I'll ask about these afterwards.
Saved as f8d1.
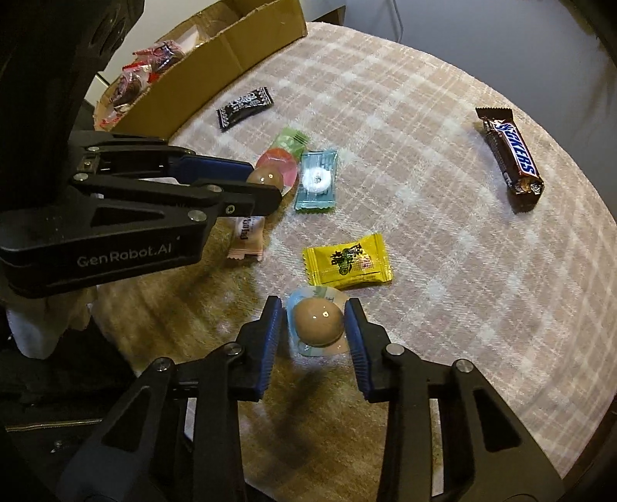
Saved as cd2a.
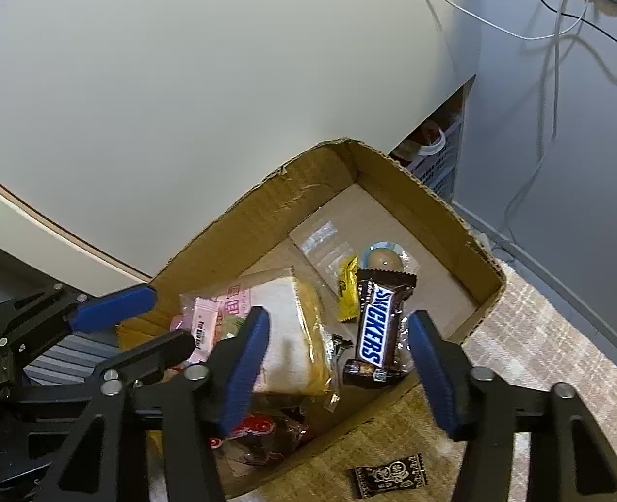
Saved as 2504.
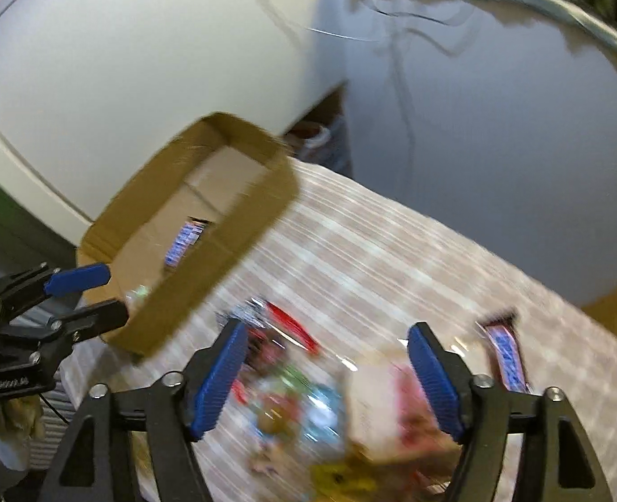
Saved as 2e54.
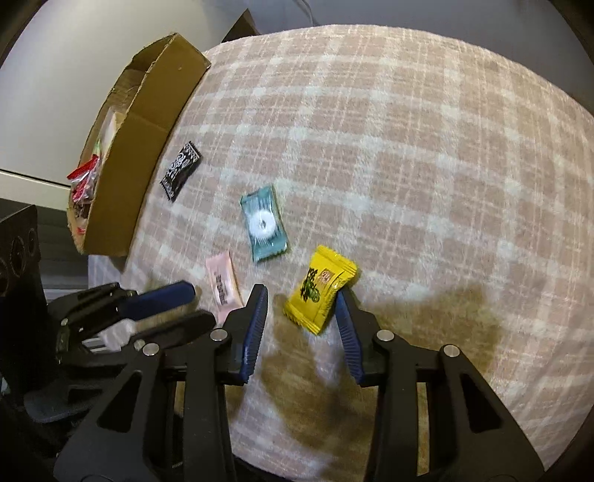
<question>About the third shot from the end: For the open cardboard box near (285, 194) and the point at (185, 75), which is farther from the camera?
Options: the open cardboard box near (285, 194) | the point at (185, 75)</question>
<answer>the open cardboard box near (285, 194)</answer>
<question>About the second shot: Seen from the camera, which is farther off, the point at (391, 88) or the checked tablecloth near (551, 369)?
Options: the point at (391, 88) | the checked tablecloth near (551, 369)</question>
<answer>the point at (391, 88)</answer>
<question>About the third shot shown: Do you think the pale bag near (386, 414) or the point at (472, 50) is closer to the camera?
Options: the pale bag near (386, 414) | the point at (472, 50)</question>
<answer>the pale bag near (386, 414)</answer>
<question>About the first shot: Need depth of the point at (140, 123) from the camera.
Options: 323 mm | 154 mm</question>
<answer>154 mm</answer>
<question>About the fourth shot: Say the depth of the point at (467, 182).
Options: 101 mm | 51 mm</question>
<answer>101 mm</answer>
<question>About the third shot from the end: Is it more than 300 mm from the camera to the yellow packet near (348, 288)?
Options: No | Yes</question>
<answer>No</answer>
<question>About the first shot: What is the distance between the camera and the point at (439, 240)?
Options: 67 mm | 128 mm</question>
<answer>128 mm</answer>
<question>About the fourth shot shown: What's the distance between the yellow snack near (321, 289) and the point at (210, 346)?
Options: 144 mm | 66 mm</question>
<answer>66 mm</answer>
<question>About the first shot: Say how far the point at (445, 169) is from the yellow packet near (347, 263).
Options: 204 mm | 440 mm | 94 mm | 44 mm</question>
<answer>94 mm</answer>
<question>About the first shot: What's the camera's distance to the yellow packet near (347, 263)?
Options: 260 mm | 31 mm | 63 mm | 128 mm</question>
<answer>128 mm</answer>
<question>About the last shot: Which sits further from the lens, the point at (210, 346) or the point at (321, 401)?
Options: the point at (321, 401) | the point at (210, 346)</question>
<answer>the point at (321, 401)</answer>
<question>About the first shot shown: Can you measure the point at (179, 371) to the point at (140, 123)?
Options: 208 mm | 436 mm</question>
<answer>208 mm</answer>
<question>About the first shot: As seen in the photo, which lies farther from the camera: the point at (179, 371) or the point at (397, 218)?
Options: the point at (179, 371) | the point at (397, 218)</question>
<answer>the point at (397, 218)</answer>
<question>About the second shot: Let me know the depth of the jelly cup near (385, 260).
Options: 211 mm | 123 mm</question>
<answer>211 mm</answer>
